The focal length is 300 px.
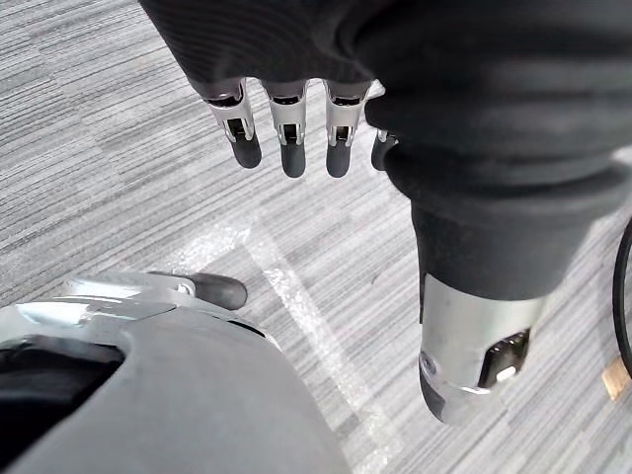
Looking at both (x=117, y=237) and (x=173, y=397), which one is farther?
(x=117, y=237)

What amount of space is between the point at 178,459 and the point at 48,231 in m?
0.501

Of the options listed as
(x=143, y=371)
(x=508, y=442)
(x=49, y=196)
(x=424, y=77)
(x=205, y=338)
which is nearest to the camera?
(x=424, y=77)

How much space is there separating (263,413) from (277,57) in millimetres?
165

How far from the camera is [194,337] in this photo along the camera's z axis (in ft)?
0.713

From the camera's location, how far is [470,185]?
0.055 meters

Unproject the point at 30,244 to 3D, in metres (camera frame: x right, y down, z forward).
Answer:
(-0.441, -0.003, 0.444)

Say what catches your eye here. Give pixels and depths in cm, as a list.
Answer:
- grey floor (100, 148): 47.0 cm

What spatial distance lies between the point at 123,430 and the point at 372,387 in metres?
0.605

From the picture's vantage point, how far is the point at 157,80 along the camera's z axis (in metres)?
0.492

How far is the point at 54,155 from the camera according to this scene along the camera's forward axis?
0.453 m

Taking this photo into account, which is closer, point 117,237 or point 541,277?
point 541,277

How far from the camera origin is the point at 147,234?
49.1 centimetres

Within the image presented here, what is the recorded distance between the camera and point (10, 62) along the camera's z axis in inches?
17.00

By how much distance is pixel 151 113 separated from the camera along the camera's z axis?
49.0 cm

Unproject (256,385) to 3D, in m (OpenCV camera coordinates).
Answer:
(-0.043, 0.086, 0.186)

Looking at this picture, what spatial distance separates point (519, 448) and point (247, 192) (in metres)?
0.946

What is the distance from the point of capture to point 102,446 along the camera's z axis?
11.8cm
